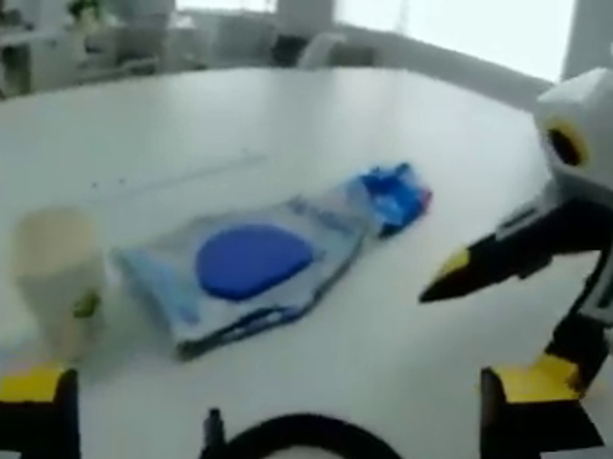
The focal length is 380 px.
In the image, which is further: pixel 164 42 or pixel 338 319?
pixel 164 42

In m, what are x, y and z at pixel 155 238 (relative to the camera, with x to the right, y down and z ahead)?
(-0.126, 0.008, 0.304)

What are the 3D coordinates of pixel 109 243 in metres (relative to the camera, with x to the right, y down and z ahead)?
(-0.177, 0.015, 0.313)

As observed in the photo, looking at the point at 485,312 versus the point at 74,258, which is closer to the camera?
the point at 74,258

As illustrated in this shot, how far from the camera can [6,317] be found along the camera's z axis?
21.4 cm

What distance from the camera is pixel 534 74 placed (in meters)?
1.855

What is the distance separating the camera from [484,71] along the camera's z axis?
2028mm

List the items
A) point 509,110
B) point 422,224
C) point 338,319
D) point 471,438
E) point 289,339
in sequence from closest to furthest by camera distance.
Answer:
point 471,438
point 289,339
point 338,319
point 422,224
point 509,110

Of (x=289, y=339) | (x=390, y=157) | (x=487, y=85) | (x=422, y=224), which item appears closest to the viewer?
(x=289, y=339)

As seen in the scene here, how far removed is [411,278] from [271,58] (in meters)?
2.447

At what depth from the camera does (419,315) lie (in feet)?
0.991

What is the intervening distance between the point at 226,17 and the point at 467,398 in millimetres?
2536

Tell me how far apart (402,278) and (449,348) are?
0.088 metres

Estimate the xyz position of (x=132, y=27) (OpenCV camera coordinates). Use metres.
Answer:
(-1.312, -1.542, 2.416)

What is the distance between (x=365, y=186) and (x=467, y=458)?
279 millimetres

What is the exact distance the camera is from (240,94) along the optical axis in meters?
0.850

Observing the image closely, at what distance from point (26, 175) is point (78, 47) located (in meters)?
2.686

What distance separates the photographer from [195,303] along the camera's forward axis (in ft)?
0.860

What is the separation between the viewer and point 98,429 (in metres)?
0.172

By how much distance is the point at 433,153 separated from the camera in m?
0.679

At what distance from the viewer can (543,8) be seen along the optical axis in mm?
1655

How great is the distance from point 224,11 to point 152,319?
3.789 metres

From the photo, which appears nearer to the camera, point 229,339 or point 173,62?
point 229,339
